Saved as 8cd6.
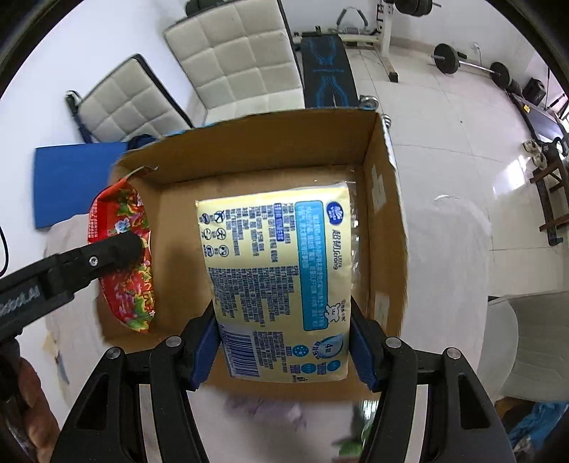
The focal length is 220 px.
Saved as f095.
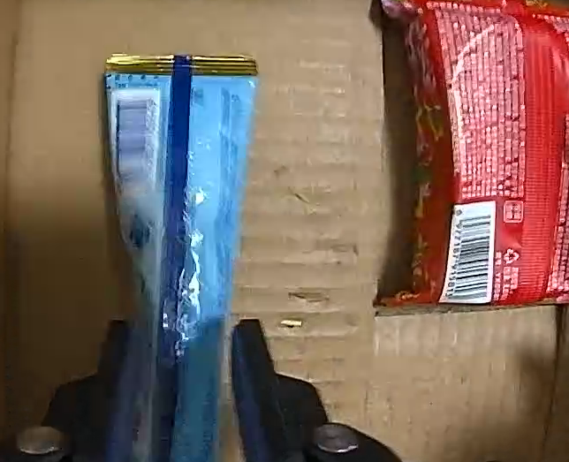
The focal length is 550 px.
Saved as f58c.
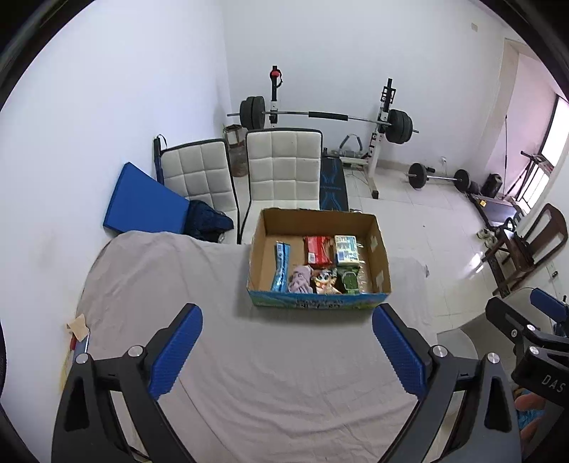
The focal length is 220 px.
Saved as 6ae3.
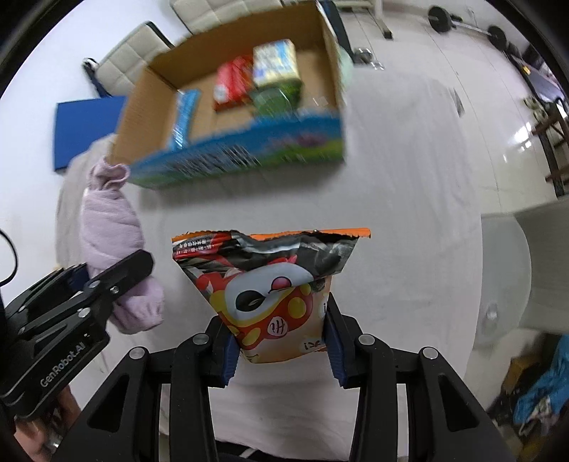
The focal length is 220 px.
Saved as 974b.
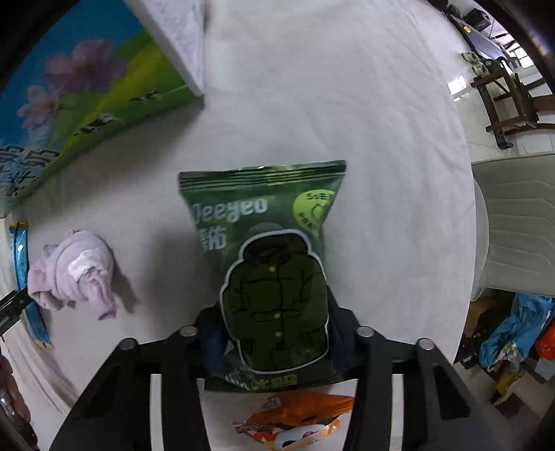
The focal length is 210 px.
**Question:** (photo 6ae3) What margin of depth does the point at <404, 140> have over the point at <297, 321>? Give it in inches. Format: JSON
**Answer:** {"estimate_in": 6.5}

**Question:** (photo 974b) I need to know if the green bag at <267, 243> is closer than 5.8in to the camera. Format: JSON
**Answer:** {"estimate": true}

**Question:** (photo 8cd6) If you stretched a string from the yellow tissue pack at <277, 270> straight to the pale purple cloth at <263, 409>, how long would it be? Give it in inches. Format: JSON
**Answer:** {"estimate_in": 11.0}

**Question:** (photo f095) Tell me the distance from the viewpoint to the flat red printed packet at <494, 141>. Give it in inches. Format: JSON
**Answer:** {"estimate_in": 5.8}

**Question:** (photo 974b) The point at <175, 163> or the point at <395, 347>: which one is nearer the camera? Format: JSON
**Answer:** {"estimate": "point at <395, 347>"}

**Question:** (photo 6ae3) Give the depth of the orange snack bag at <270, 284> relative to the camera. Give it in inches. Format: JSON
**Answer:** {"estimate_in": 2.8}

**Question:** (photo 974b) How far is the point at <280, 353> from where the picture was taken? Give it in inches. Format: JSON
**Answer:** {"estimate_in": 3.0}

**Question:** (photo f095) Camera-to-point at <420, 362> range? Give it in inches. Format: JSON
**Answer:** {"estimate_in": 7.0}

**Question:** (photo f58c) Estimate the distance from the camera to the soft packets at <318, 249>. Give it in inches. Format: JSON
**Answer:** {"estimate_in": 23.8}

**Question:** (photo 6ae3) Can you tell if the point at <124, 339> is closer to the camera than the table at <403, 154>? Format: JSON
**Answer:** {"estimate": false}

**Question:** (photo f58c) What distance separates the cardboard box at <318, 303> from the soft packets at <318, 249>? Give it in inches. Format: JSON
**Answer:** {"estimate_in": 6.6}

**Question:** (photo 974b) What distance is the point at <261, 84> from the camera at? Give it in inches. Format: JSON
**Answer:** {"estimate_in": 3.6}

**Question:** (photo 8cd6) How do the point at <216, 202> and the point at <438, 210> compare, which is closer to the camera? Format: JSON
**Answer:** {"estimate": "point at <216, 202>"}

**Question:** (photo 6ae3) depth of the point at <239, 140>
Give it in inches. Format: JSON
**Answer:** {"estimate_in": 8.8}

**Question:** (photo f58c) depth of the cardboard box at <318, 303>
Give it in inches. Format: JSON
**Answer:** {"estimate_in": 19.0}

